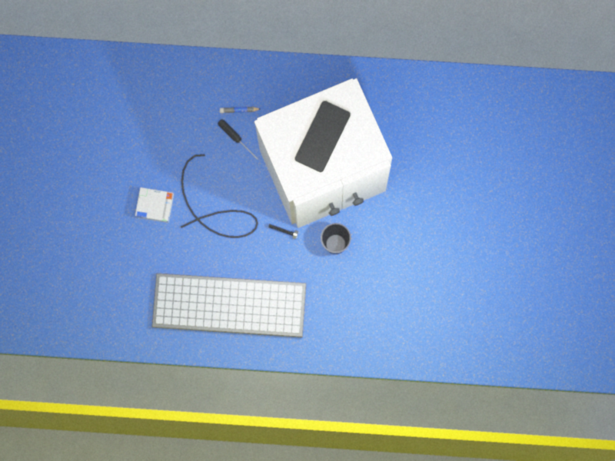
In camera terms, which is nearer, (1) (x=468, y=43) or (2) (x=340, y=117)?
(2) (x=340, y=117)

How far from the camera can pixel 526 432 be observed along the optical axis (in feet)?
15.054

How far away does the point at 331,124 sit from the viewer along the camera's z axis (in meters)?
3.764

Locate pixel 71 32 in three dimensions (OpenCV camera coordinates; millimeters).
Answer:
(-671, -562, 4792)

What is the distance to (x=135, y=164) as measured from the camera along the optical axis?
407.2 centimetres

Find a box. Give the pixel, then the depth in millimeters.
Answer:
(154, 205), 4028 millimeters

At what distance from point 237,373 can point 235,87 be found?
2.970 feet

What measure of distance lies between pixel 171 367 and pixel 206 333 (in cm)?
65.5

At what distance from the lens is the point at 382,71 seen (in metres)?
4.105

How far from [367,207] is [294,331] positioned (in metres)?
0.348

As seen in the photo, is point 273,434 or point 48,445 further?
point 48,445

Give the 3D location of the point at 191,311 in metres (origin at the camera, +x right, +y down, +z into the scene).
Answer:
(-0.276, 0.192, 3.993)

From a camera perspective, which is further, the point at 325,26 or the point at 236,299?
the point at 325,26

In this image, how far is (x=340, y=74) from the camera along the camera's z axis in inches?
161.60

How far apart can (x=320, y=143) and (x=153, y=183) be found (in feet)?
1.673

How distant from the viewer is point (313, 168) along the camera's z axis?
3.748 metres

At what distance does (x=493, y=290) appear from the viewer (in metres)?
4.012

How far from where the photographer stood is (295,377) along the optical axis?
4.620 m
